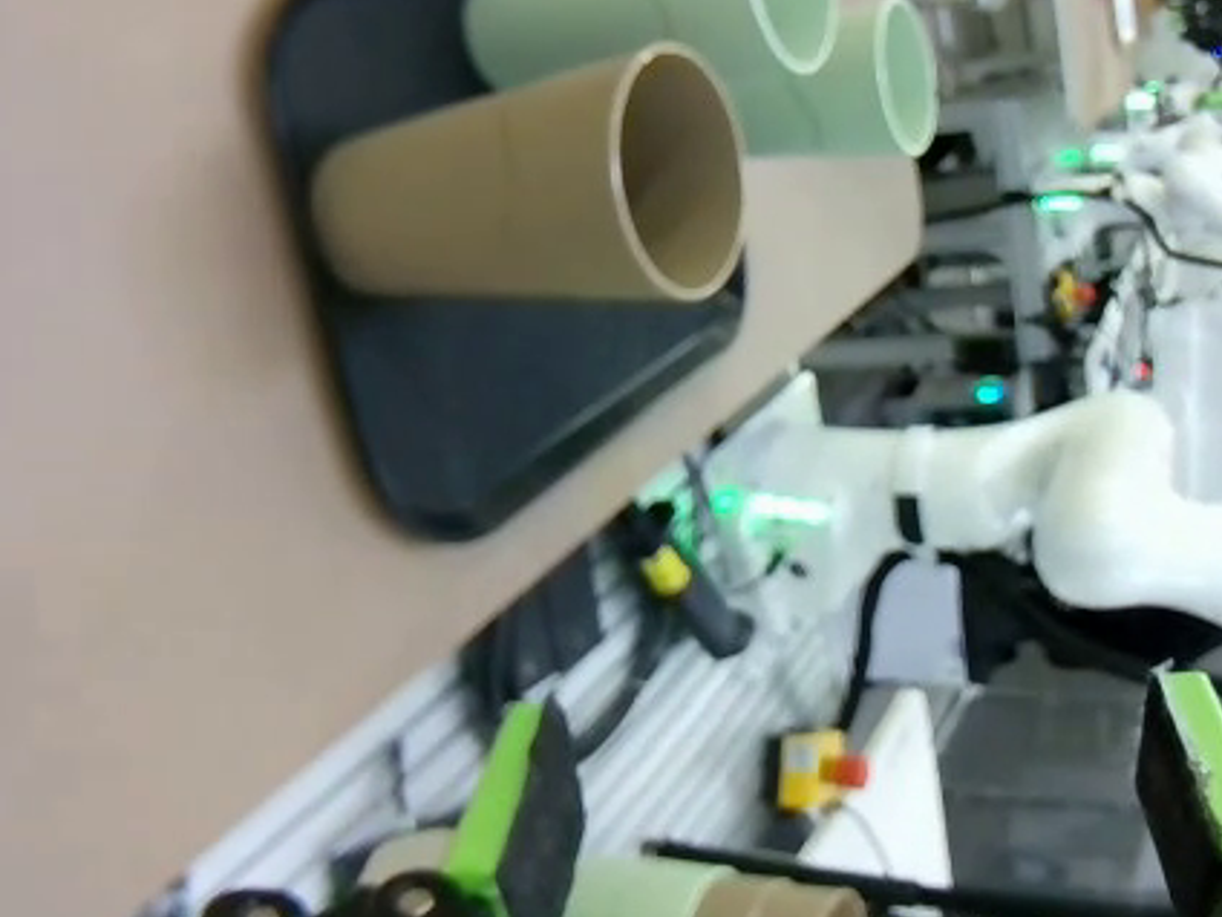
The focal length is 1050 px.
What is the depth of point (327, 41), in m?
0.397
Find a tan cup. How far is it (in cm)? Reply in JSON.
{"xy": [583, 183], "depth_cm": 31.4}
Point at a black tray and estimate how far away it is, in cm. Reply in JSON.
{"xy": [474, 399], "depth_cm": 47.5}
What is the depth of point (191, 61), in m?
0.339
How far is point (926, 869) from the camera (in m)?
1.274
